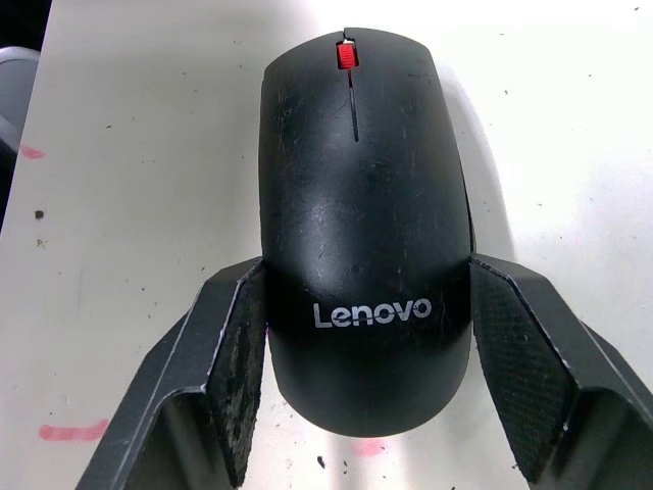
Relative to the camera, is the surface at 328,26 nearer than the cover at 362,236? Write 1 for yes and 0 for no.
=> 0
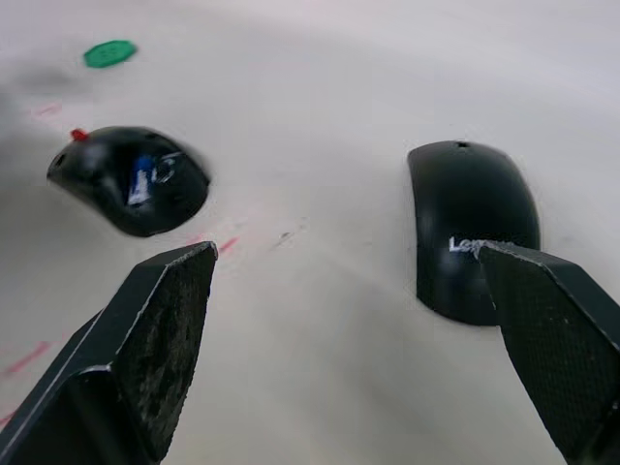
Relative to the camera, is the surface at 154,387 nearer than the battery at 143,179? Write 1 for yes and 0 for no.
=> 1
